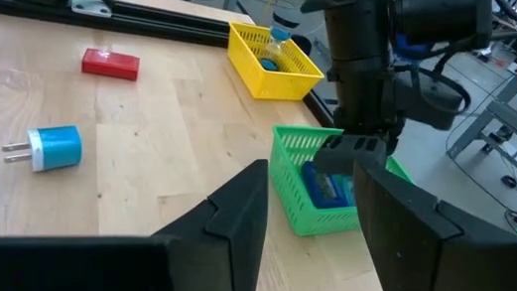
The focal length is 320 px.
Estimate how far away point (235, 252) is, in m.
0.06
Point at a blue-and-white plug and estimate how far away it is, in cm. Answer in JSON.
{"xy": [54, 144], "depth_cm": 25.8}
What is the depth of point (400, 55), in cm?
28.3
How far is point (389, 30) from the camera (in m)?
0.28
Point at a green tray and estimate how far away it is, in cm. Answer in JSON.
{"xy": [299, 140], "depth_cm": 36.7}
